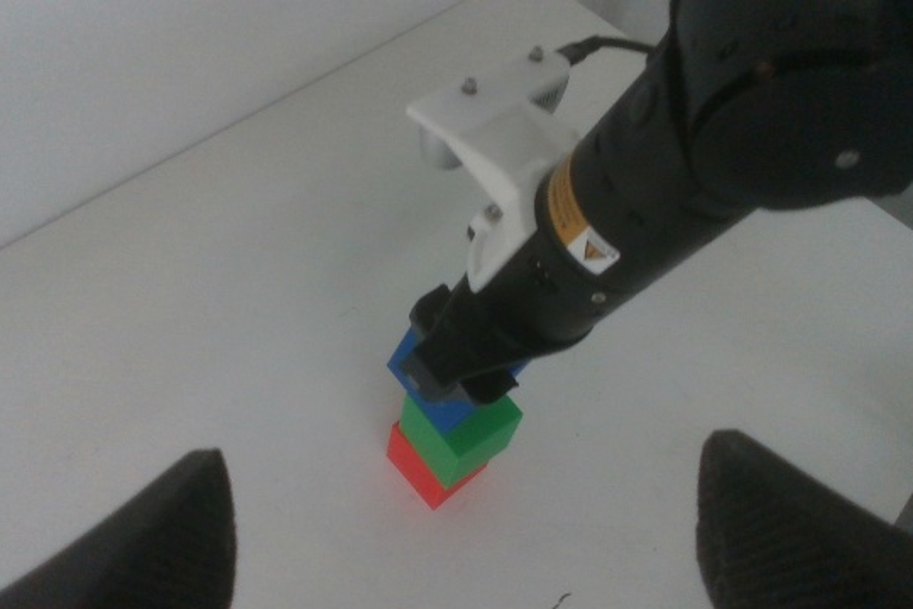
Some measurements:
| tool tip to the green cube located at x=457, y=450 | 31 centimeters |
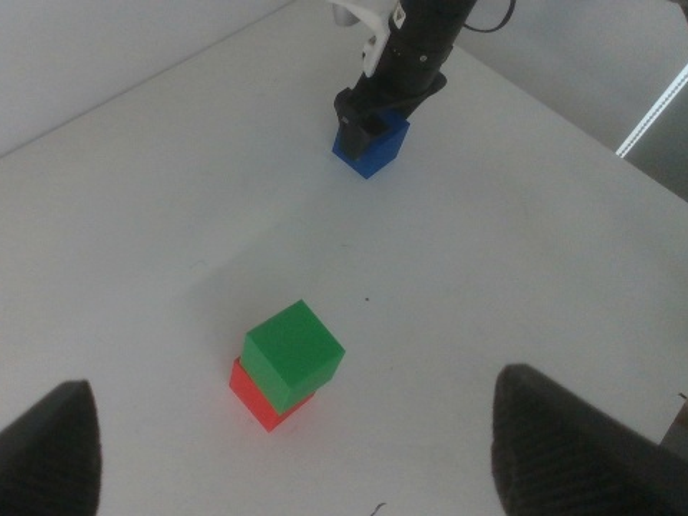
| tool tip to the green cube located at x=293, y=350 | 32 centimeters |
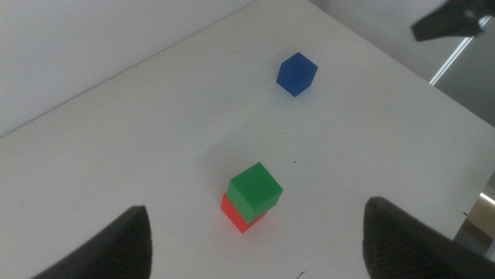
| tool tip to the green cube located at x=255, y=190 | 32 centimeters |
